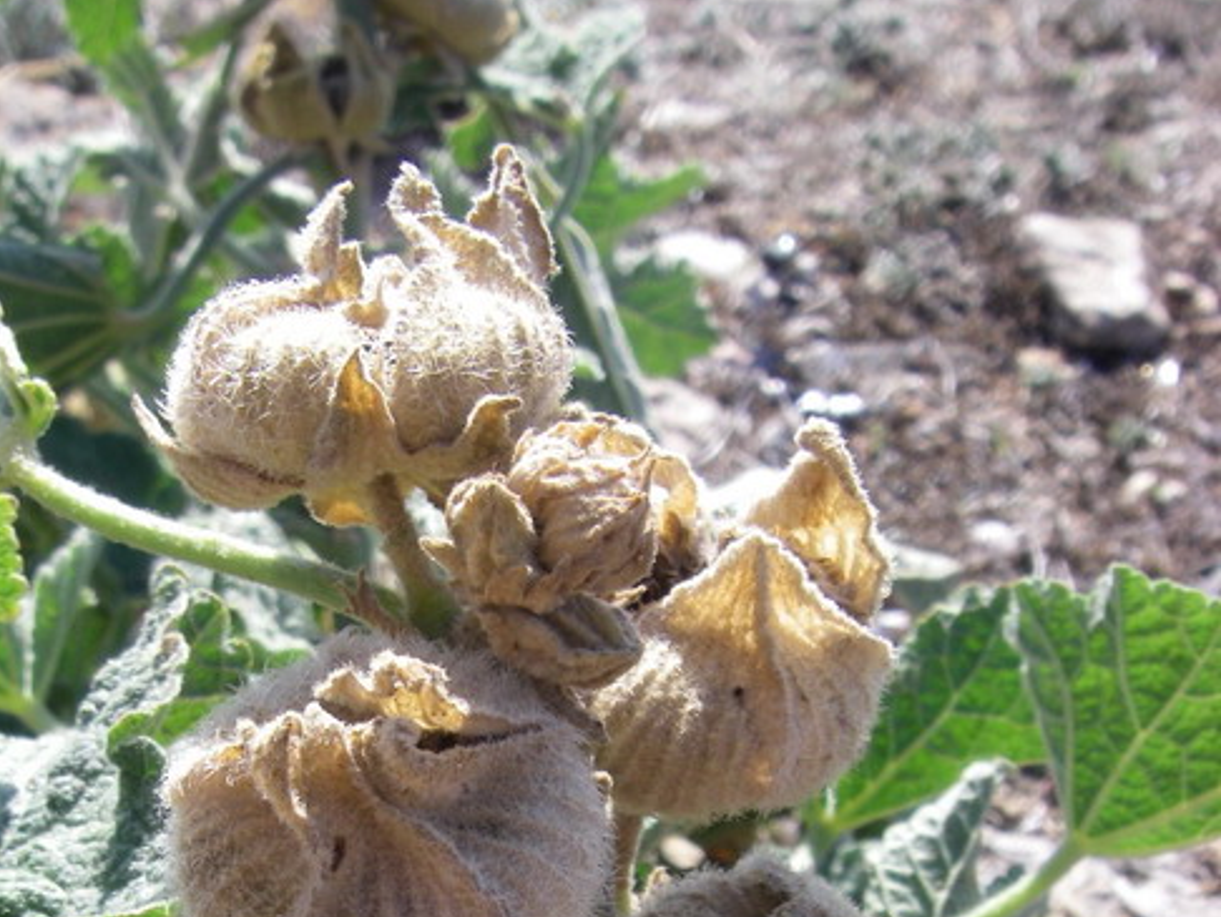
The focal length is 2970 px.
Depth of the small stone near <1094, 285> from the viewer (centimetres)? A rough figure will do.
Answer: 36 cm.
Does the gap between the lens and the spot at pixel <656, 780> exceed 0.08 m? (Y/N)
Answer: Y.
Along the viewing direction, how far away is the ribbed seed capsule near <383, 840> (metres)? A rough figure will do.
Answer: The camera is 0.16 m from the ribbed seed capsule near <383, 840>.
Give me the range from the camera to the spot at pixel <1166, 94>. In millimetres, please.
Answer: 417 mm from the camera.
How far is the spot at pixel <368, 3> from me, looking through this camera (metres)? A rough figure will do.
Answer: I'd say 0.27 m.
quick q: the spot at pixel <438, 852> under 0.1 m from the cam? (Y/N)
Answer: N.
